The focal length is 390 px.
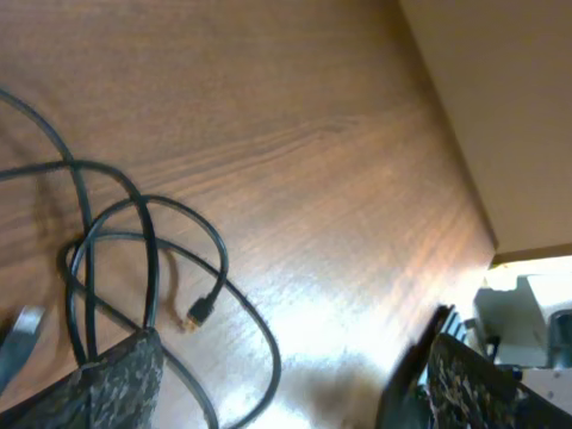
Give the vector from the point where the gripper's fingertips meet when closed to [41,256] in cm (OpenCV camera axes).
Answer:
(-16.4, -0.6, 16.5)

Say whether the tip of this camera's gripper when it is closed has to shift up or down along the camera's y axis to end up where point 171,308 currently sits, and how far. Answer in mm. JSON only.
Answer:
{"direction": "down", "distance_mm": 40}

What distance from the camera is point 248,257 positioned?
374 mm

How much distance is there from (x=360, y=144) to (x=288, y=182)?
0.579 feet

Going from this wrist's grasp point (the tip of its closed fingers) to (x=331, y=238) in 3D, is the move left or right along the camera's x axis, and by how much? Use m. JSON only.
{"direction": "right", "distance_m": 0.052}

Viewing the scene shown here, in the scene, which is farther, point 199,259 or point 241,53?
point 241,53

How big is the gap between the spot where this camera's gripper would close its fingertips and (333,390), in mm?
350

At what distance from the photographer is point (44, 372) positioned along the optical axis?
245 millimetres

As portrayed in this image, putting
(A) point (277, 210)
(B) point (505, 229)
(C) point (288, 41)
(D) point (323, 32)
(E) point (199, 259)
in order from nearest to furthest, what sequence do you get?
(E) point (199, 259), (A) point (277, 210), (C) point (288, 41), (D) point (323, 32), (B) point (505, 229)

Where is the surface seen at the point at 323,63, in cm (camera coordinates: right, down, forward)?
(5.4, -21.4, 54.7)

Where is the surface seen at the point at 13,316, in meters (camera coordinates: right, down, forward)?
(-0.166, 0.062, 0.242)

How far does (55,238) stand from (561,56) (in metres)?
0.84

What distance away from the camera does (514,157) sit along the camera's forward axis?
2.592 feet

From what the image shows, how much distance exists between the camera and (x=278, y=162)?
0.43m

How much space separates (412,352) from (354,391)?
140 millimetres

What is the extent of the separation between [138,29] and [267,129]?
0.16m

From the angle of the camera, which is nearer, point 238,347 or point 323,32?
point 238,347

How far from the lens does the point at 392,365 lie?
48.7 centimetres

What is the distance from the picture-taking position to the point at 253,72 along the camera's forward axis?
1.453ft

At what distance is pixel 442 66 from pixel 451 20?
88 mm

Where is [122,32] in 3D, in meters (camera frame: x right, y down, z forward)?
(-0.142, -0.158, 0.342)

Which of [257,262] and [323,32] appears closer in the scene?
[257,262]

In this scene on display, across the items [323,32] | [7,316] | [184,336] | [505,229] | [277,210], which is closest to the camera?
[7,316]

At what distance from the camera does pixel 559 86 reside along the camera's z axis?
698mm

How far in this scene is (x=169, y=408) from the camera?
29.0 centimetres

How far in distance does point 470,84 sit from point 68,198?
789mm

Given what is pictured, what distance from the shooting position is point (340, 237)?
47.6 cm
